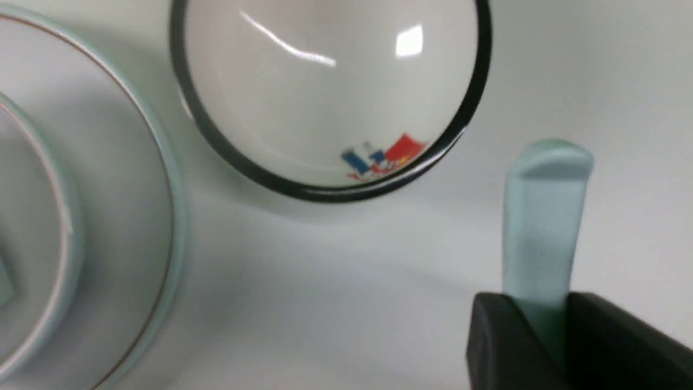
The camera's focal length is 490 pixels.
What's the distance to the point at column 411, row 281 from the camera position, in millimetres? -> 233 millimetres.
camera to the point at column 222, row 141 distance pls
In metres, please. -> The camera is 0.179 metres from the point at column 222, row 141.
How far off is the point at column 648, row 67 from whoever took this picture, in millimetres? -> I'd say 234 millimetres.
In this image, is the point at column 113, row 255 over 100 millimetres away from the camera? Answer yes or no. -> yes
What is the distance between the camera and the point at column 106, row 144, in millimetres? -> About 221 millimetres from the camera.
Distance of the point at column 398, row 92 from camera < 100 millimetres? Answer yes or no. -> no
